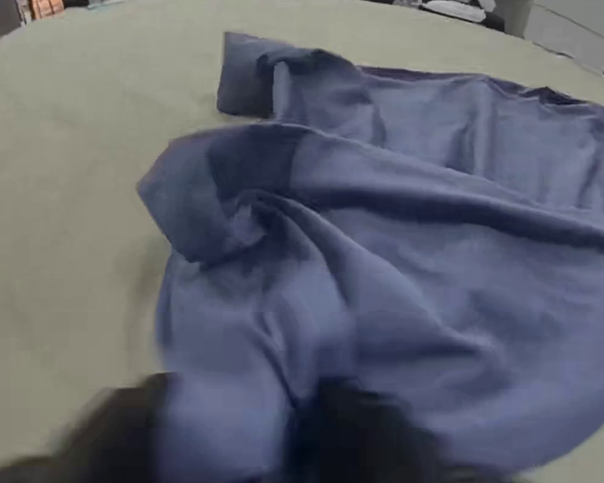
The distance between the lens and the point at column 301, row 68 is 0.208 metres.
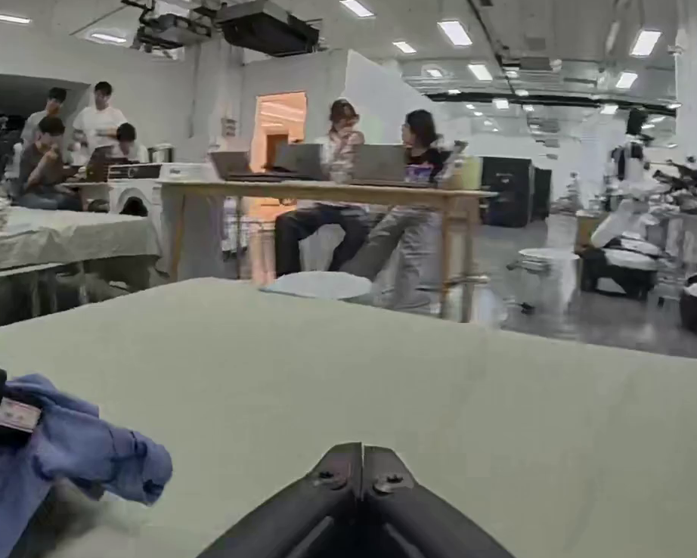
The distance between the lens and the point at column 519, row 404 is 0.547 metres.
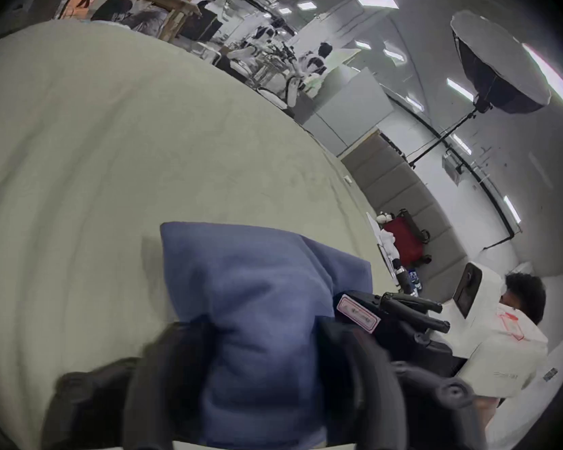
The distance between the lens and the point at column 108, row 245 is 0.085 metres.
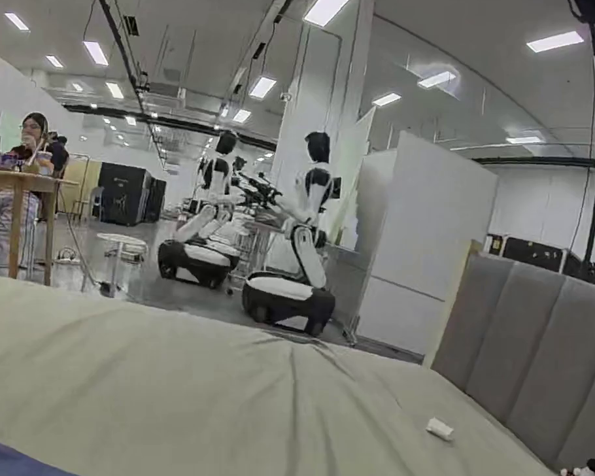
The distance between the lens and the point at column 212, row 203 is 3.446 metres.
